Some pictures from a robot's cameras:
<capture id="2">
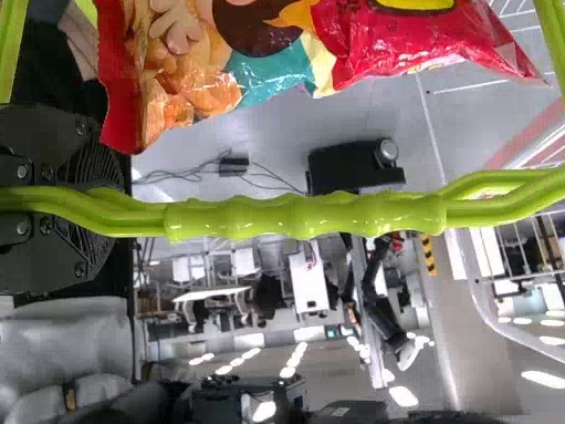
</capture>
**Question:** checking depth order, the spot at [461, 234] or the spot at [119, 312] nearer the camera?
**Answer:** Going with the spot at [461, 234].

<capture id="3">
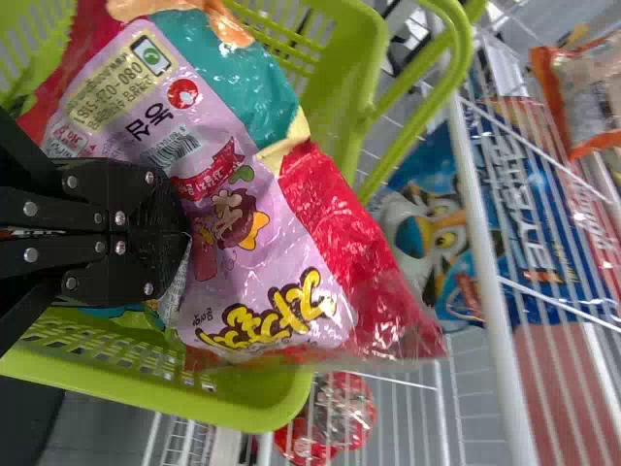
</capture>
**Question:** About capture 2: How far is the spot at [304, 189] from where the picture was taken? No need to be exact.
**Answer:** Depth: 12 feet.

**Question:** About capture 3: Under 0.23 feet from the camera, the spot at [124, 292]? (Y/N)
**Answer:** N

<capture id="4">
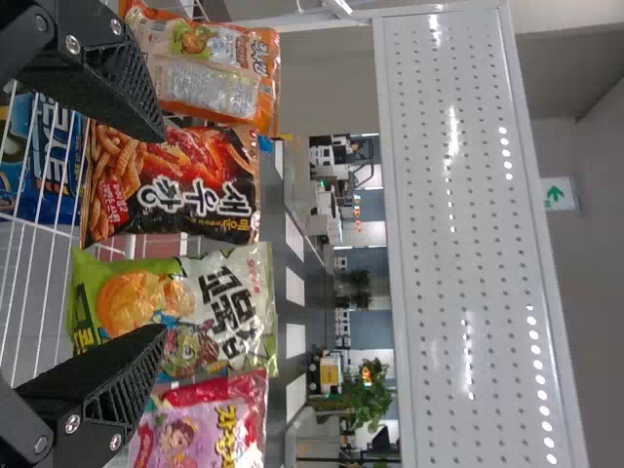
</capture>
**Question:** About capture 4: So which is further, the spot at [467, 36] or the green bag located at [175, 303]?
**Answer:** The spot at [467, 36] lies farther out.

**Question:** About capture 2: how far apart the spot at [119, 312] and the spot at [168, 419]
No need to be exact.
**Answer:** Best guess: 3 feet.

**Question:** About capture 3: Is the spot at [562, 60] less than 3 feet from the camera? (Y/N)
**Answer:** Y

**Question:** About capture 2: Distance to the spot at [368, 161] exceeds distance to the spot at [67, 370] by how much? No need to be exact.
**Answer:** My estimate is 5 feet.

